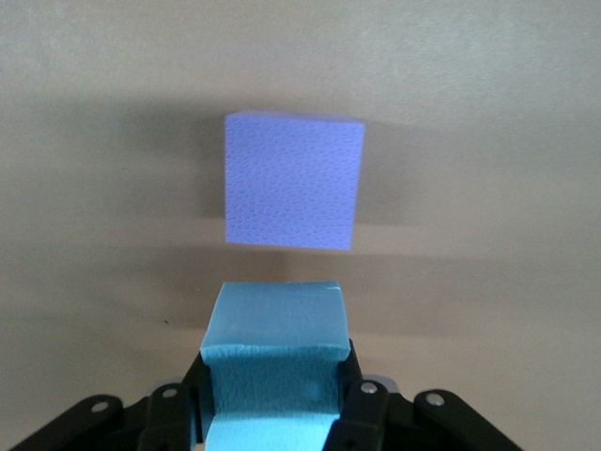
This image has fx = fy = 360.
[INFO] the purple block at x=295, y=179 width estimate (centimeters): 6
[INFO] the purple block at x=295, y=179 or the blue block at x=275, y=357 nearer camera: blue block
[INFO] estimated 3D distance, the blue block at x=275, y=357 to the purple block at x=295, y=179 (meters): 0.07
